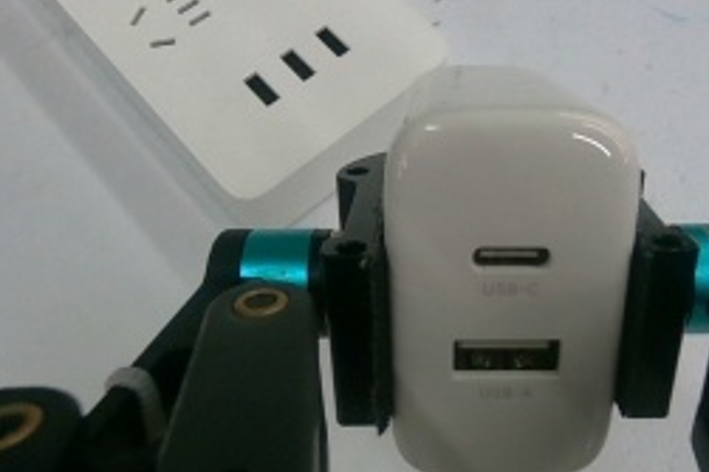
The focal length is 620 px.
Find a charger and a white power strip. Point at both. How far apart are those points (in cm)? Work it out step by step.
Charger: at (512, 168), depth ≈ 7.9 cm
White power strip: at (269, 52), depth ≈ 19.3 cm
Offset across the image ≈ 7.9 cm
Depth offset = 19.3 - 7.9 = 11.4 cm
Distance = √(offset across the image² + depth offset²) = √(7.9² + 11.4²) = 13.9 cm
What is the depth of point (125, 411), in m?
0.068
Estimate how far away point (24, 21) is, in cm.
22.6
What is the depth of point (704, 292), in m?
0.086
